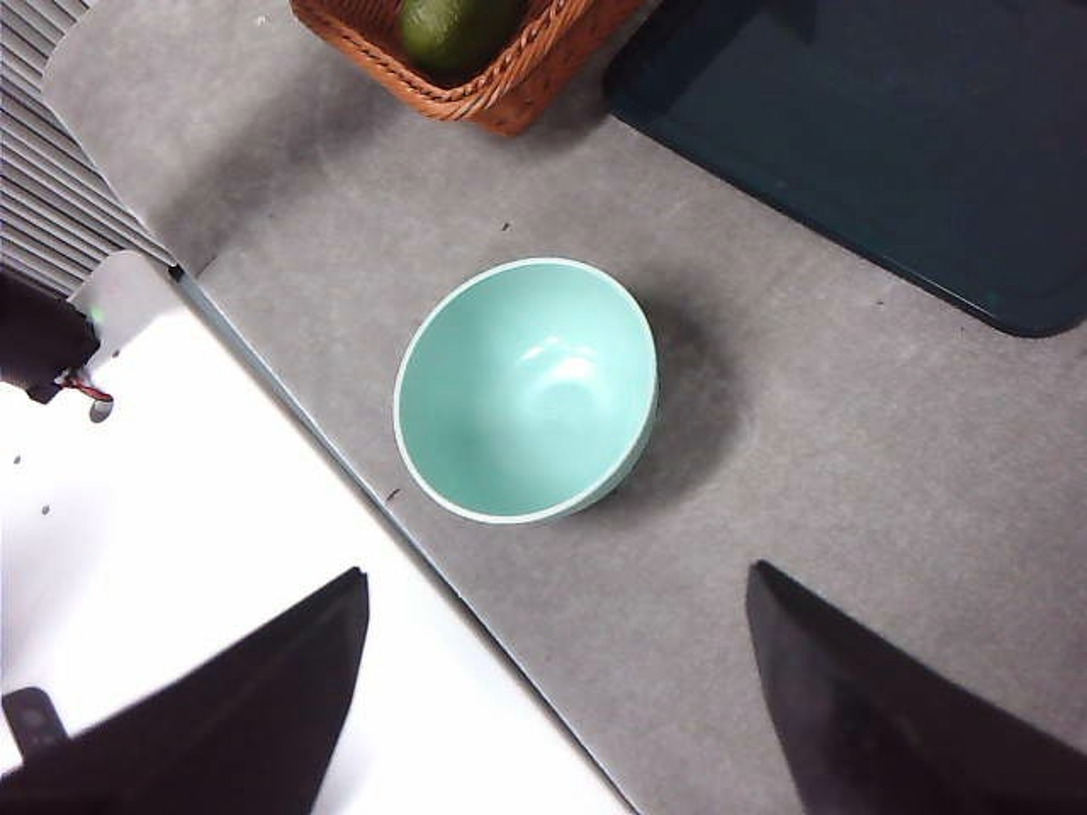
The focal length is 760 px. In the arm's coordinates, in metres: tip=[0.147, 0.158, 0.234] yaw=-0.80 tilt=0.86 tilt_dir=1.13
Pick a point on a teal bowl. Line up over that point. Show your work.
Teal bowl: pixel (527, 387)
Where the gripper would land: (756, 684)
Offset right in the image ≈ -0.096 m
Offset up in the image ≈ 0.139 m
Image right, in the arm's axes = (cos(yaw), sin(yaw)) = (cos(-0.80), sin(-0.80)) = (0.697, -0.717)
Image up, in the arm's axes = (-sin(yaw), cos(yaw)) = (0.717, 0.697)
Move = offset right × image right + offset up × image up = -0.096 × (0.697, -0.717) + 0.139 × (0.717, 0.697) = (0.033, 0.166) m
Goal = tip + move = (0.147, 0.158) + (0.033, 0.166) = (0.180, 0.324) m
Length of the move = √(0.033² + 0.166²) = 0.169 m
Already lined up (within 0.02 m)? 0.169 ≥ 0.02, so no
